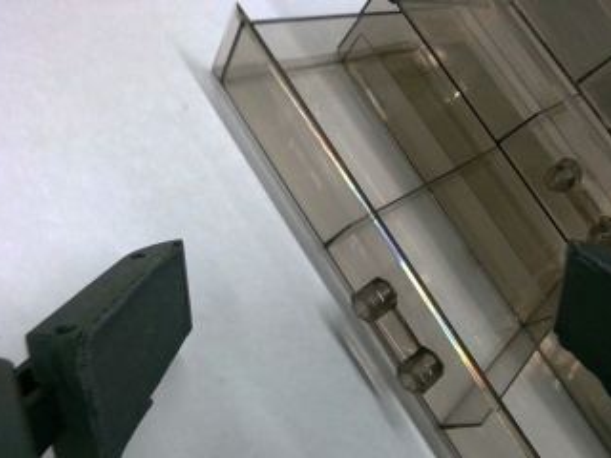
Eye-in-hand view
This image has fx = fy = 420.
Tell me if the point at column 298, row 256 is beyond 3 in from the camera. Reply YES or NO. YES.
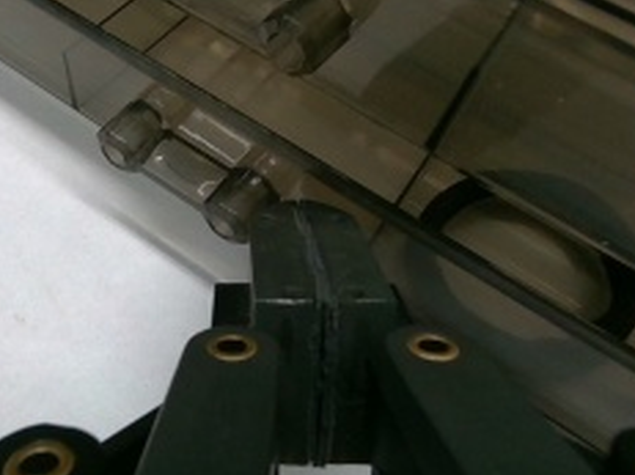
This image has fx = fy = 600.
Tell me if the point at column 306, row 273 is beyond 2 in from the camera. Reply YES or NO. YES.
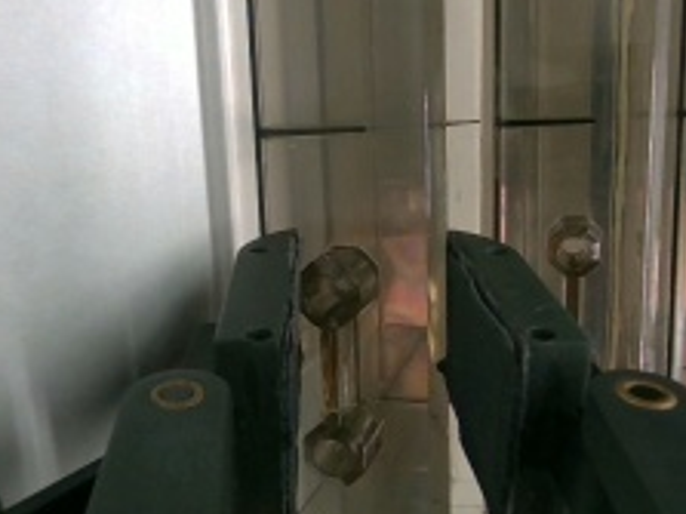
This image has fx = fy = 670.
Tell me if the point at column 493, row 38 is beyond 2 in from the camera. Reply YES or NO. YES.
